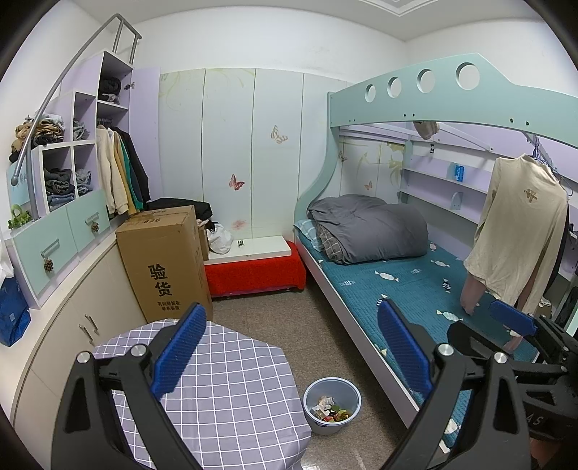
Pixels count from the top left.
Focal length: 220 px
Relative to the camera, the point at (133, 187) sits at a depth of 1.10 m.
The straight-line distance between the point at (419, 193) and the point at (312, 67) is 1.49 m.
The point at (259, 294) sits 1.80 m from the camera.
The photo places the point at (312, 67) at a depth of 1.42 m.
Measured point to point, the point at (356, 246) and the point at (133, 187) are 1.47 m apart.
